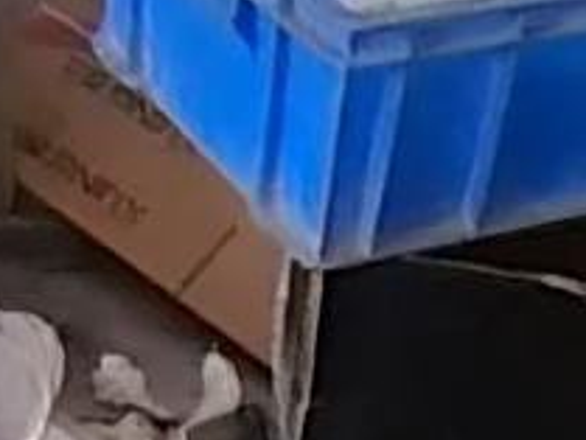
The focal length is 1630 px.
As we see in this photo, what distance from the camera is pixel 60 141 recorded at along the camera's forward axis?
153.6 cm

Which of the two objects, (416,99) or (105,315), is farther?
(105,315)

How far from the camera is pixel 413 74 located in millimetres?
796

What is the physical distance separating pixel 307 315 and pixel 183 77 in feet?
0.55

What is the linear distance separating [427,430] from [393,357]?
0.171ft

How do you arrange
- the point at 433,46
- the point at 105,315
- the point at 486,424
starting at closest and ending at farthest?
the point at 433,46 → the point at 486,424 → the point at 105,315

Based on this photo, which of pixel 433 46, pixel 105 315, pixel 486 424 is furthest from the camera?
pixel 105 315

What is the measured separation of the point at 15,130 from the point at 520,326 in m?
0.74

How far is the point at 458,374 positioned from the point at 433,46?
0.19 m

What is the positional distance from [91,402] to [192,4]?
19.63 inches

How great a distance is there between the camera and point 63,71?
1612 mm

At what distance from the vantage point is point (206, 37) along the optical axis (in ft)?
2.95

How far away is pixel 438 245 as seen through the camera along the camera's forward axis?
866mm

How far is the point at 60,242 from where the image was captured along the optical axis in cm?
150.6

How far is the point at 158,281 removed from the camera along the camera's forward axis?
148.3 cm

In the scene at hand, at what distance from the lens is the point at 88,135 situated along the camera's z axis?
5.100 feet

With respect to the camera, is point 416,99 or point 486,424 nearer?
point 416,99

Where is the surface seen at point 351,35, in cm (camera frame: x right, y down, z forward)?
(2.7, -8.5, 76.7)

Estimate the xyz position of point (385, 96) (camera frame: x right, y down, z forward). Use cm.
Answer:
(4.4, -5.9, 79.8)

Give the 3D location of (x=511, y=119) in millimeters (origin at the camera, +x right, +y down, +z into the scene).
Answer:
(117, -54, 898)

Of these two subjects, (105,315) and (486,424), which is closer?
(486,424)

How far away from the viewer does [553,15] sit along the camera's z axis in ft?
2.75

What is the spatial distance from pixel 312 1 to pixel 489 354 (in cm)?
21.7
